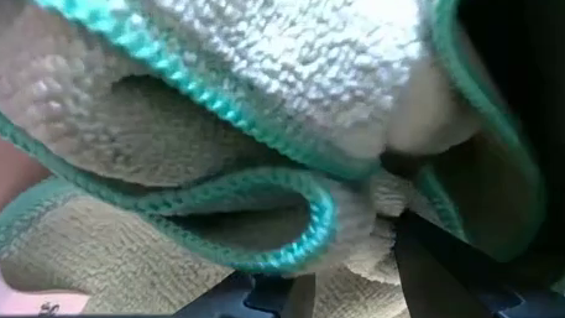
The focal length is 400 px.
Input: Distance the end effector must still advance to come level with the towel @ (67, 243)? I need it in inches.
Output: 0.3
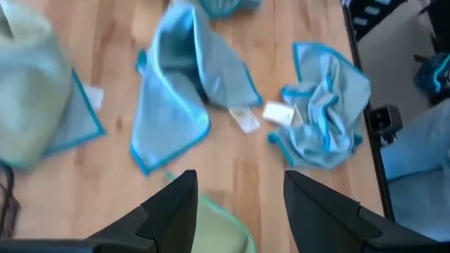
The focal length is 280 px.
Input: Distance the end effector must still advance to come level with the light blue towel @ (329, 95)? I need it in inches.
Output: 14.7
